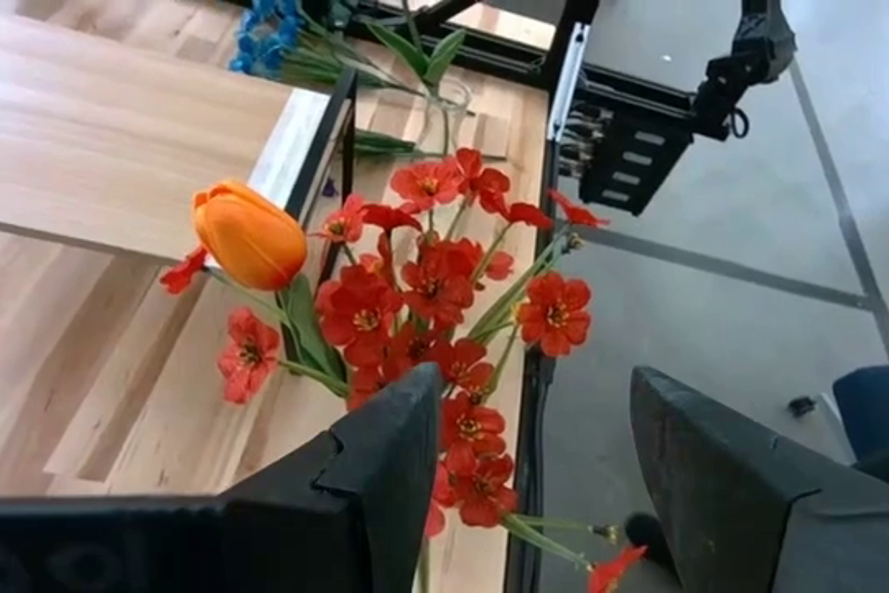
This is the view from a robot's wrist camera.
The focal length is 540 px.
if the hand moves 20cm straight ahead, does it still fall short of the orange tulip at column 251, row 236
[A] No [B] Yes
A
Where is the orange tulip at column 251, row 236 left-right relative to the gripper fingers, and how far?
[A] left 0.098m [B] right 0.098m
A
